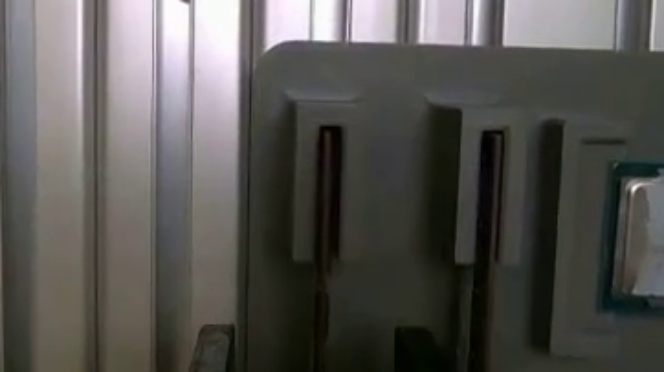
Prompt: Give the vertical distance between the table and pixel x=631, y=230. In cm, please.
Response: around 1.9 centimeters

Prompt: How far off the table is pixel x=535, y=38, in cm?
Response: around 0.0 centimeters

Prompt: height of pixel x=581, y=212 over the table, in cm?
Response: around 1.6 centimeters

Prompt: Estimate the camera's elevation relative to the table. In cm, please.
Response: around 18.6 centimeters

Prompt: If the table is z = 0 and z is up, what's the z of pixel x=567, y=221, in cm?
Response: around 1.7 centimeters

